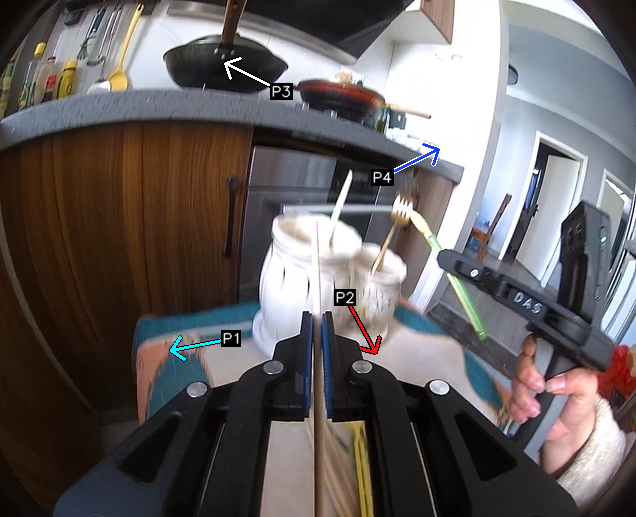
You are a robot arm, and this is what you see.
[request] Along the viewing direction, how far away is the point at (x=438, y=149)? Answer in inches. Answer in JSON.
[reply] {"result_in": 38.8}
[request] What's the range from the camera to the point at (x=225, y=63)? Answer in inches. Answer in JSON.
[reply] {"result_in": 15.5}
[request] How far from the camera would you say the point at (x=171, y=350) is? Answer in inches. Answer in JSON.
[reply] {"result_in": 9.0}
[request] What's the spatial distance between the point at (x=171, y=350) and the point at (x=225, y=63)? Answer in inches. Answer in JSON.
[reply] {"result_in": 22.5}
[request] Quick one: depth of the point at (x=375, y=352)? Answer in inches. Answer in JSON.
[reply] {"result_in": 12.1}
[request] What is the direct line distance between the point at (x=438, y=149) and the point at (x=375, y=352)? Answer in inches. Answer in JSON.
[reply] {"result_in": 42.5}
